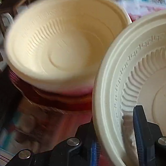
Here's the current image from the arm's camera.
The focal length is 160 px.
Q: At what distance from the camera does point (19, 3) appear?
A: Around 1327 millimeters.
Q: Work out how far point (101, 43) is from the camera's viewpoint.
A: Around 193 millimeters.
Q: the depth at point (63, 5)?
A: Around 211 millimeters.
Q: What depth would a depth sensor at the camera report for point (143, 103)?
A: Around 128 millimeters.
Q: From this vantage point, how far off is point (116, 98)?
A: Around 108 millimeters.
